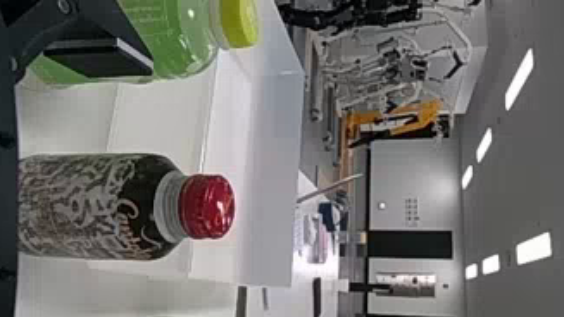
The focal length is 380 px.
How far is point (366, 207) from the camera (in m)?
11.234
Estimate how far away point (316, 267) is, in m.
1.522
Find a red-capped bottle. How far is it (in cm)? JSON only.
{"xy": [97, 207], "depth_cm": 20.4}
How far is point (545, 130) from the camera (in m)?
4.491
